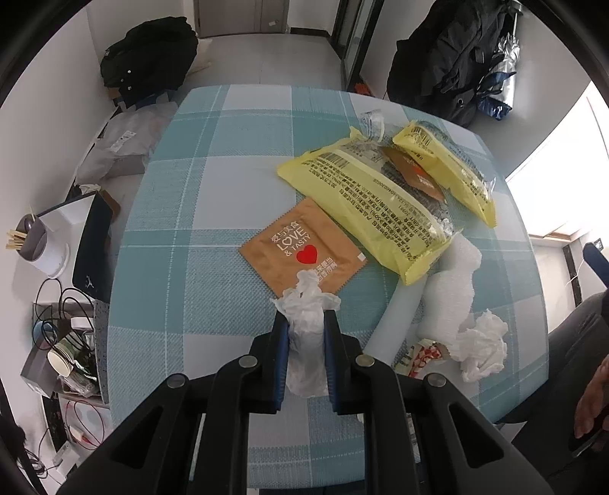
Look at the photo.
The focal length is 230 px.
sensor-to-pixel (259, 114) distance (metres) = 0.19
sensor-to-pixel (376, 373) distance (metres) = 0.07
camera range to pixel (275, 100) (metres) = 0.20
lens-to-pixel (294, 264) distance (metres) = 0.14
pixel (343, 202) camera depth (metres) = 0.15
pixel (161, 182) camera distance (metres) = 0.15
